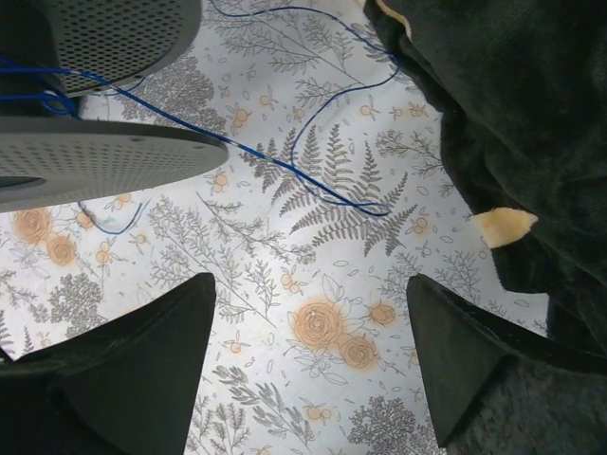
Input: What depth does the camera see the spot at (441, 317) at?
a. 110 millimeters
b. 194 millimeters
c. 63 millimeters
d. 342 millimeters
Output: a
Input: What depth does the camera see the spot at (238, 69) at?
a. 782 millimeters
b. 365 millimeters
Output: b
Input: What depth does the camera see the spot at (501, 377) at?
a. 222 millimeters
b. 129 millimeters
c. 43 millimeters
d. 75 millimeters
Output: d
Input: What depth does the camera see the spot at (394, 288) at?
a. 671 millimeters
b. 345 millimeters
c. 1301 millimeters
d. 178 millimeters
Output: b
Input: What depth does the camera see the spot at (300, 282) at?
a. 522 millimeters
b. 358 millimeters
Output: b
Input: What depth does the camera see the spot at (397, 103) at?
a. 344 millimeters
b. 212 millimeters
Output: a
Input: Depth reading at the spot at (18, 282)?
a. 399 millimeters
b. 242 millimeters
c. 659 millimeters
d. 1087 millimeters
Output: a
